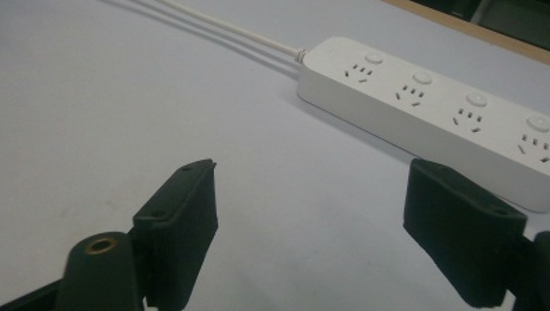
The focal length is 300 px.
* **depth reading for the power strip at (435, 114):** 0.205 meters
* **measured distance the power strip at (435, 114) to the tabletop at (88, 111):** 0.249 meters
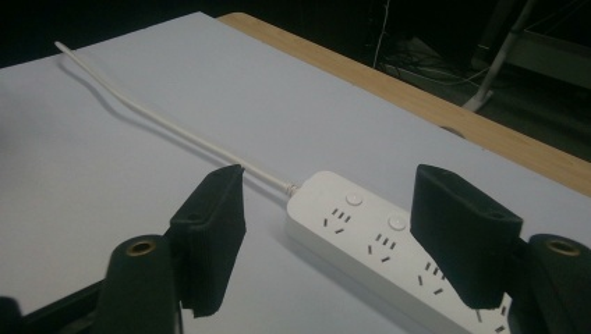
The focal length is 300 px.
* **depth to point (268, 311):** 0.233 meters
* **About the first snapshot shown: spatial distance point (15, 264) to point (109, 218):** 0.044 meters
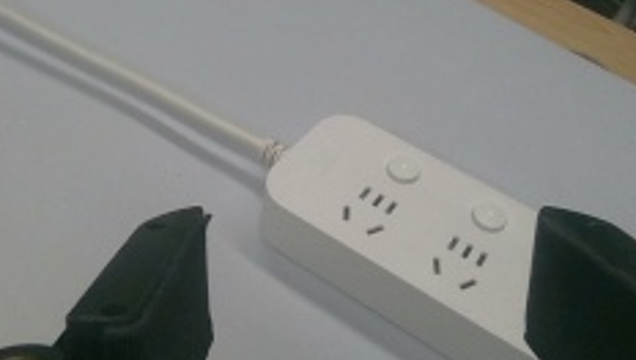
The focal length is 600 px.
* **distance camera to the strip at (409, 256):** 0.232 meters
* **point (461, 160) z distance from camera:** 0.317 meters
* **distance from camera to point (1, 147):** 0.283 meters
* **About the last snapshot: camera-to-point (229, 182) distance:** 0.286 meters
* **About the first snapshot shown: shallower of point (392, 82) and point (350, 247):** point (350, 247)
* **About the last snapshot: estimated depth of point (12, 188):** 0.267 meters
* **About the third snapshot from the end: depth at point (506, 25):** 1.267 meters
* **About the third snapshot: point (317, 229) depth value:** 0.236 meters
